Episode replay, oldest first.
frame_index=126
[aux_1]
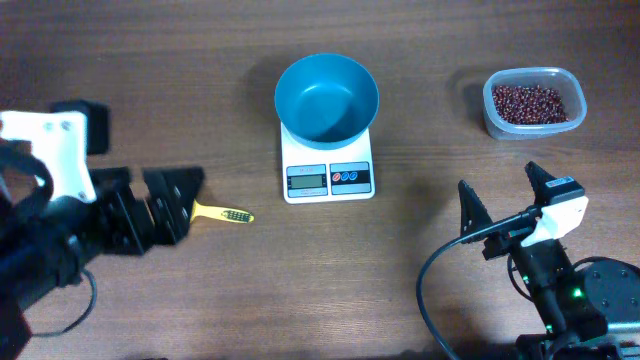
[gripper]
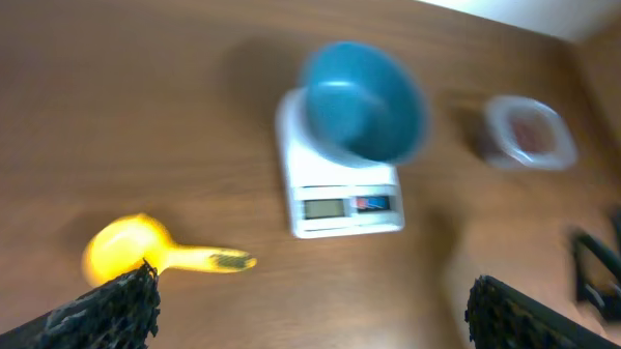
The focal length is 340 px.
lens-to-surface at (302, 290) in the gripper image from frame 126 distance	400 mm
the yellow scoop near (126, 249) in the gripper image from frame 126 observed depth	325 mm
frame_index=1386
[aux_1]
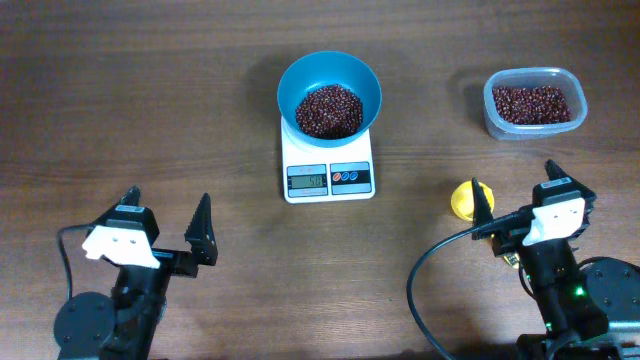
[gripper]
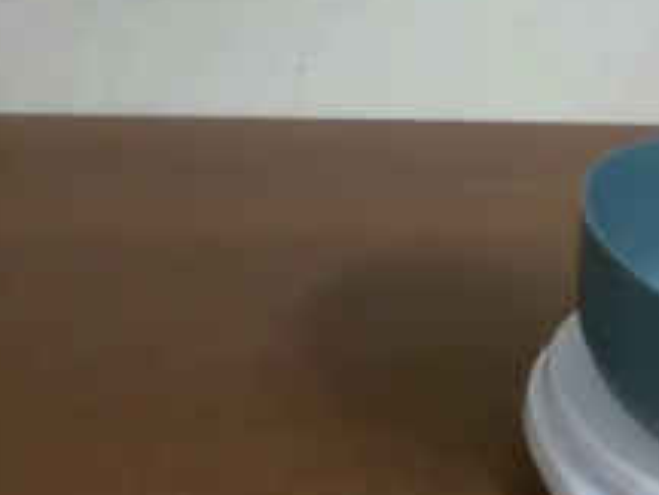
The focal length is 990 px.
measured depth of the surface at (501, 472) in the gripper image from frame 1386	368 mm
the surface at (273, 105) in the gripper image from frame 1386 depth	636 mm
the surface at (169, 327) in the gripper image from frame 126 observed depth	338 mm
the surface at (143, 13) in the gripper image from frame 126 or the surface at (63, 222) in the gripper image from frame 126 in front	the surface at (63, 222) in the gripper image from frame 126
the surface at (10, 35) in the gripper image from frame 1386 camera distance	581 mm
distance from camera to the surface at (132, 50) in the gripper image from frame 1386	600 mm
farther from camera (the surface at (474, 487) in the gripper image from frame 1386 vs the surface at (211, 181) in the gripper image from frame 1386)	the surface at (211, 181) in the gripper image from frame 1386
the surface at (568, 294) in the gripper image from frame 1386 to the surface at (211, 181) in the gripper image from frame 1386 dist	203 mm
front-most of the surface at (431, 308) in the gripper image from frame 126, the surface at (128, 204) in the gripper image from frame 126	the surface at (128, 204) in the gripper image from frame 126
